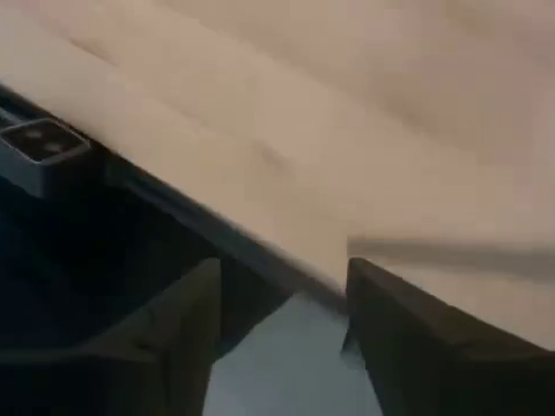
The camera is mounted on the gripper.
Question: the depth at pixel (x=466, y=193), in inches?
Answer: 7.7 in.

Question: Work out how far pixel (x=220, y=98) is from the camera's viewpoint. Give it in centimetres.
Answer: 22.2 cm.

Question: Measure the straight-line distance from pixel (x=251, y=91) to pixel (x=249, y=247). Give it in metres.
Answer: 0.102 m.

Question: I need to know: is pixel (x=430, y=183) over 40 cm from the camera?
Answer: No.

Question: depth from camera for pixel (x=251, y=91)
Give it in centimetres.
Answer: 21.4 cm.

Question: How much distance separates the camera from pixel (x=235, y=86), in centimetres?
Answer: 21.6 cm.

